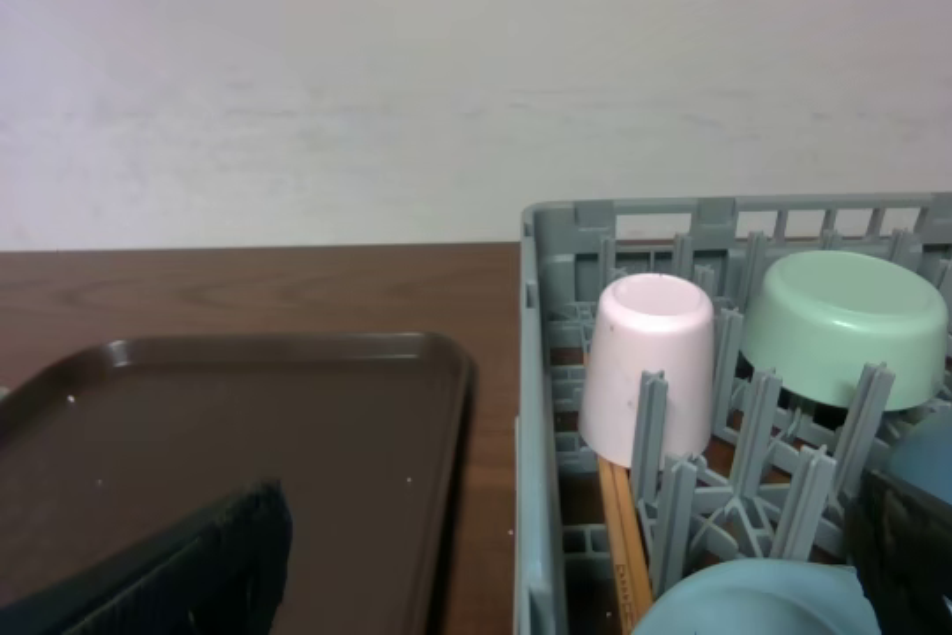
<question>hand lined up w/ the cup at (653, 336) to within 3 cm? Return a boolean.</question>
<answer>False</answer>
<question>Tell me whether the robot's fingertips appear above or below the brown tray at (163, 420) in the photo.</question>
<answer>Below</answer>
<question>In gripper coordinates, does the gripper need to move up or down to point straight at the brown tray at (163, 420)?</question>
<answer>down</answer>
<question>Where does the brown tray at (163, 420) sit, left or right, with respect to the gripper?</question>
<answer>left</answer>
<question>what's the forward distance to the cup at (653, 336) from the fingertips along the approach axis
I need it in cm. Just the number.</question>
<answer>16.4</answer>
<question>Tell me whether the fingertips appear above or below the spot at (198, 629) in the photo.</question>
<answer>Above</answer>
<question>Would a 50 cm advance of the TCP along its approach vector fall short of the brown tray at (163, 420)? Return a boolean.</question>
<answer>False</answer>
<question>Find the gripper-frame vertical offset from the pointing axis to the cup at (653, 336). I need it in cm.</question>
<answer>down by 4.7</answer>
